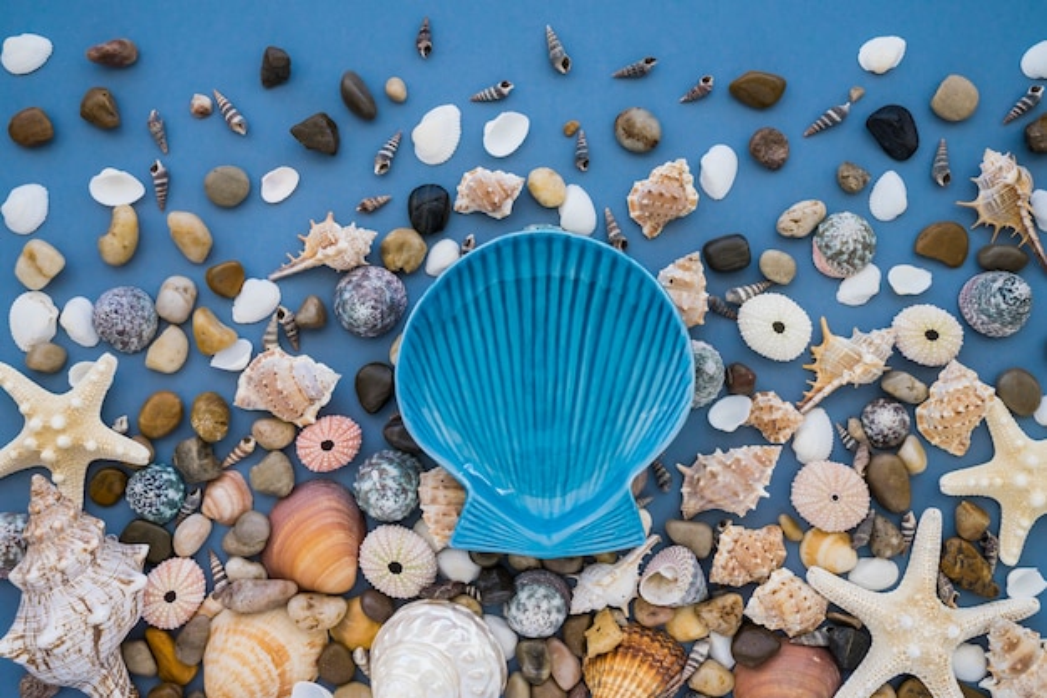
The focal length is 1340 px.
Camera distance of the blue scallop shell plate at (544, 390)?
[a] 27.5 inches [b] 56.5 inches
a
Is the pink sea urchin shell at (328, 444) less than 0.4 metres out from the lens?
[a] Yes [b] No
b
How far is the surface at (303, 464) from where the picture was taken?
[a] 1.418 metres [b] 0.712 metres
b
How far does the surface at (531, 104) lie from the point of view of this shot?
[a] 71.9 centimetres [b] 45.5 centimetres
a
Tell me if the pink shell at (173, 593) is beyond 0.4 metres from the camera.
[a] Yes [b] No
a
